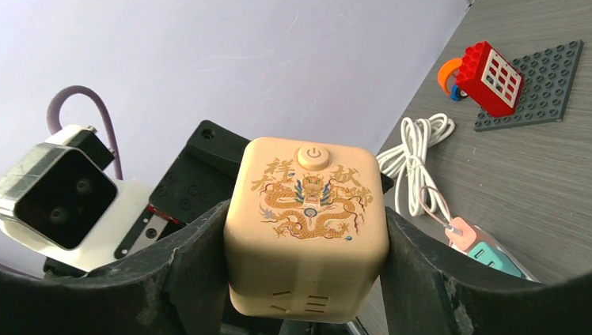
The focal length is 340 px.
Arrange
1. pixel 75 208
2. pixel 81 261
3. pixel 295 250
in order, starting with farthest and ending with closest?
pixel 81 261 > pixel 75 208 > pixel 295 250

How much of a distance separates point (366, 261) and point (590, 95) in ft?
1.560

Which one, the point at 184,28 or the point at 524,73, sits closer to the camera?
the point at 524,73

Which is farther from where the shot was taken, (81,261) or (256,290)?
(81,261)

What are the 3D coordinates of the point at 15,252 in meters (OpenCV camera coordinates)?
(-0.535, 0.163, 0.672)

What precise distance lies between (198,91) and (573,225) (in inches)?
25.08

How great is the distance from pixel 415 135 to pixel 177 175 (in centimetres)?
46.0

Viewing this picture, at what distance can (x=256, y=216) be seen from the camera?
0.383 feet

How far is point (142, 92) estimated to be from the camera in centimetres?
66.4

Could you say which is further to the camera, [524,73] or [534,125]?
[524,73]

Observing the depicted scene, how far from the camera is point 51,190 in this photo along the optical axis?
18.6cm

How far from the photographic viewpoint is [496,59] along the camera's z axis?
1.559ft

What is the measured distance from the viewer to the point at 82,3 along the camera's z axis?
60.5 centimetres

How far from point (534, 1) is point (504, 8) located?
0.062 meters

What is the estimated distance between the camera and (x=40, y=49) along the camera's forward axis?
0.606 meters

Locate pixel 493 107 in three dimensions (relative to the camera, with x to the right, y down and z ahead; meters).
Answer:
(0.293, -0.088, 0.491)

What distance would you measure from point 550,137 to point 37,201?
1.743 feet

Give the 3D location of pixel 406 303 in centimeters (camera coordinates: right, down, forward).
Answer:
(3.3, 4.0, 9.8)

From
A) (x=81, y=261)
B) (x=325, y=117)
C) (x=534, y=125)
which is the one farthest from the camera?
(x=325, y=117)

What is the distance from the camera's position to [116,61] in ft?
2.099

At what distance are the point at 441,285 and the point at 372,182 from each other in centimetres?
6.0

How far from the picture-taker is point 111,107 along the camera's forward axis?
2.153 feet

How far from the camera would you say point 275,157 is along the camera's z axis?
13.4cm
